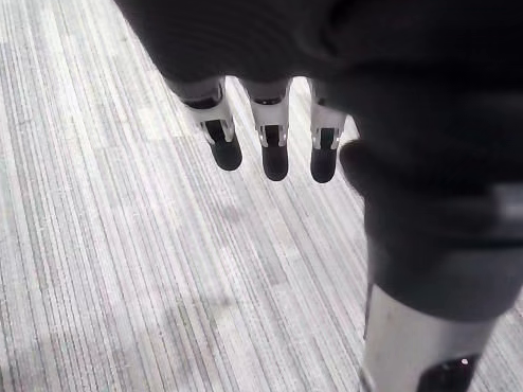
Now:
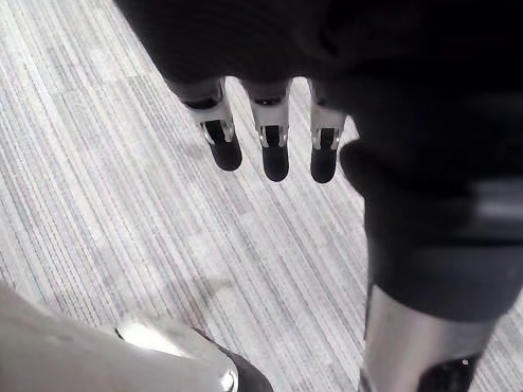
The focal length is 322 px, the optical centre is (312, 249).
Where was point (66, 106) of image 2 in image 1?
[107, 161]
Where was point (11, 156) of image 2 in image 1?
[41, 208]
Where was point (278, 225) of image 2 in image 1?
[312, 299]
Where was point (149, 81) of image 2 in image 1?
[193, 141]
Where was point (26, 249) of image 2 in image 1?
[37, 311]
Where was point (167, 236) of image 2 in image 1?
[190, 305]
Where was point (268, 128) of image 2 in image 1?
on the gripper
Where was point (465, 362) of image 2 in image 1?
on the gripper
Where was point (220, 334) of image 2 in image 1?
out of view
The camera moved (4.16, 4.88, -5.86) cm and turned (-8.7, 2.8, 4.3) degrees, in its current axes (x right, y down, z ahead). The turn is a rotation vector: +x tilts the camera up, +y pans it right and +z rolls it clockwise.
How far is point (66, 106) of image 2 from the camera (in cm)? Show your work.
Match in image 1: (107, 161)
Lens distortion: small
Without the rotation = (107, 161) rotated by (8.7, -2.8, -4.3) degrees = (64, 120)
Shift in y = 120 - 106 = 14 px
Pixels from centre = 120 - 249 = -129 px
Depth = (focal length * move down - pixels from centre * move ahead) / shift = (322 * 4.88 - (-129) * (-5.86)) / 14 = (1571.36 - 755.94) / 14 = 815.42 / 14 = 58.2 cm
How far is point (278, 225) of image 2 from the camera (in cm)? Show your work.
Match in image 1: (312, 299)
Lens distortion: small
Without the rotation = (312, 299) rotated by (8.7, -2.8, -4.3) degrees = (298, 250)
Shift in y = 250 - 225 = 25 px
Pixels from centre = 250 - 249 = 1 px
Depth = (focal length * move down - pixels from centre * move ahead) / shift = (322 * 4.88 - 1 * (-5.86)) / 25 = (1571.36 - (-5.86)) / 25 = 1577.22 / 25 = 63.1 cm
